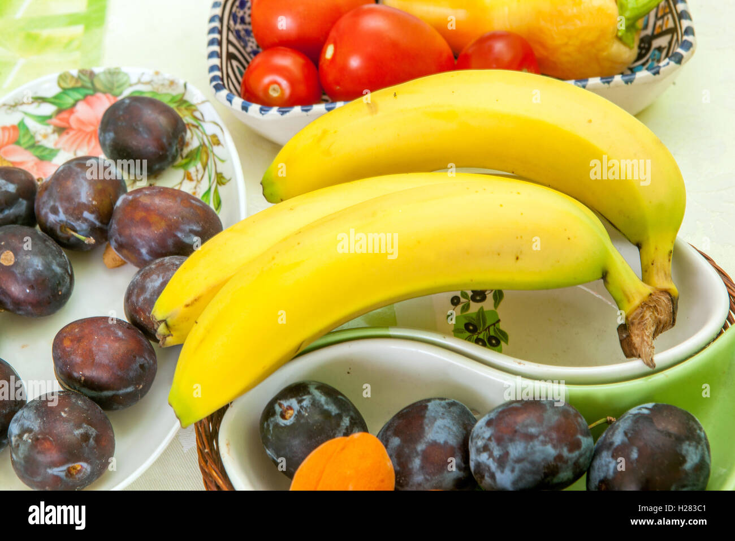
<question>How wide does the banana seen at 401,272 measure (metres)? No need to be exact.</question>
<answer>0.04 metres.</answer>
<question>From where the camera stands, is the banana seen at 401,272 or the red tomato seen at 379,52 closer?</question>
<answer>The banana.</answer>
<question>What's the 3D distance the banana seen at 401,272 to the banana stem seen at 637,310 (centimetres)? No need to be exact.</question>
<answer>9 centimetres.</answer>
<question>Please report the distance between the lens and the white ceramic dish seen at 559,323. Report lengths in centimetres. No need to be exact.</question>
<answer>37 centimetres.</answer>
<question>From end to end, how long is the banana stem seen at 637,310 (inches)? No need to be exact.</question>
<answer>2 inches.</answer>
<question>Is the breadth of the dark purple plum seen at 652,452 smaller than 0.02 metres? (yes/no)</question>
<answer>No.</answer>
